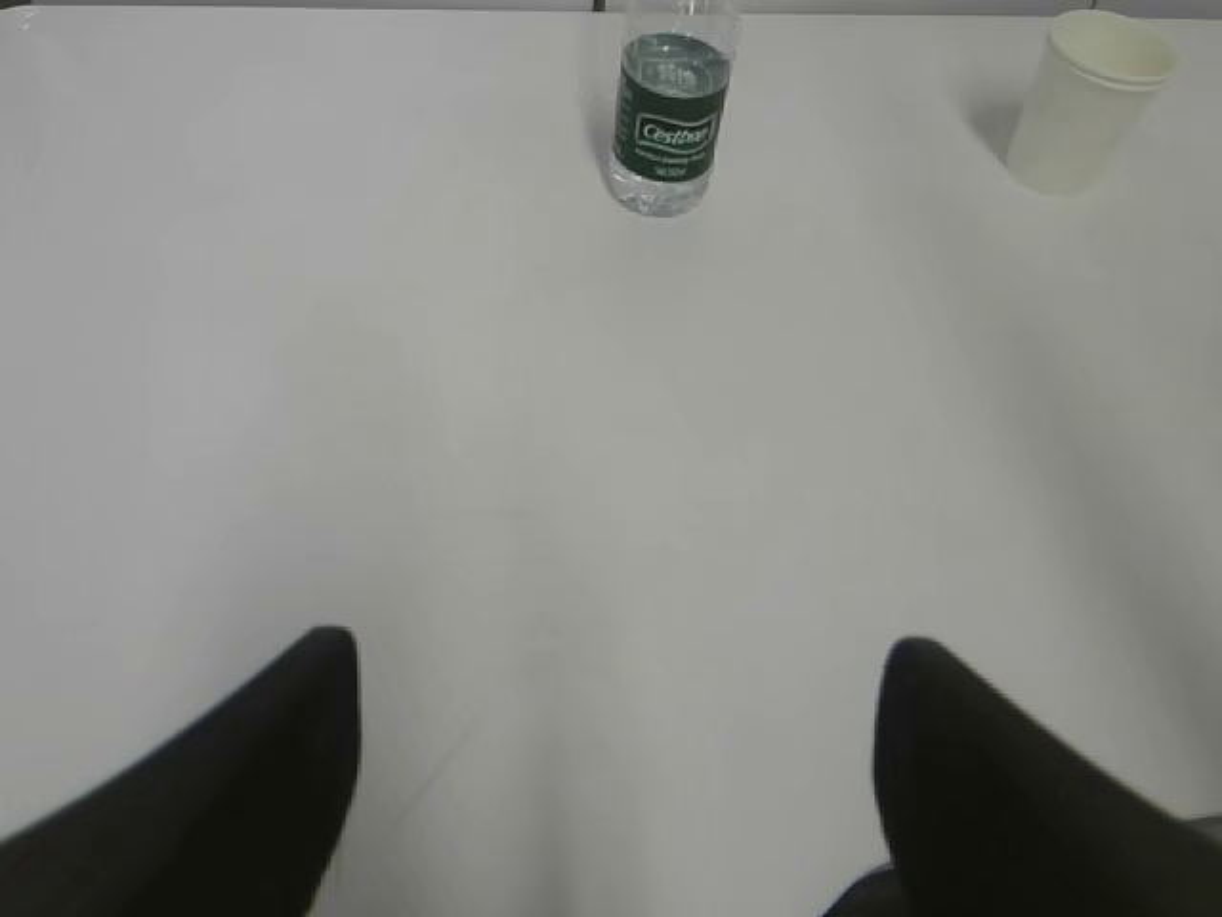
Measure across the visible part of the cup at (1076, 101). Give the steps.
Real size: about 6.4 cm
Edges: (1029, 85), (1137, 123)
Size in the image = sqrt((1137 - 1029)^2 + (123 - 85)^2) = 114 px
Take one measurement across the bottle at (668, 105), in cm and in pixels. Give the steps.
Real size: about 5.9 cm
Edges: (615, 100), (723, 112)
Size in the image = sqrt((723 - 615)^2 + (112 - 100)^2) = 109 px
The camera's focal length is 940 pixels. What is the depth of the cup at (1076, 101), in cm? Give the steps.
Depth = focal length * real size / size in the image = 940 * 6.4 / 114 = 52.8 cm
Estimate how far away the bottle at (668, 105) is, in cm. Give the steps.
Depth = focal length * real size / size in the image = 940 * 5.9 / 109 = 50.9 cm
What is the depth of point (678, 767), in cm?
34.7
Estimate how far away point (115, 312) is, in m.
0.469
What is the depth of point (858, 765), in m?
0.352
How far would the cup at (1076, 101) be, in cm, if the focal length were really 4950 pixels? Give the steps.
Depth = focal length * real size / size in the image = 4950 * 6.4 / 114 = 277.9 cm
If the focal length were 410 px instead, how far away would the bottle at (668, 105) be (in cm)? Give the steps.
Depth = focal length * real size / size in the image = 410 * 5.9 / 109 = 22.2 cm
